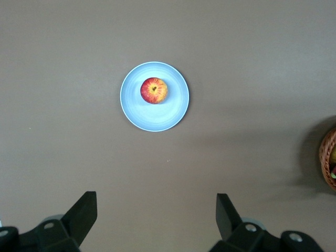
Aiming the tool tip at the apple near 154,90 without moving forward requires 0.03 m left and 0.13 m up.
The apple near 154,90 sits 0.54 m from the camera.
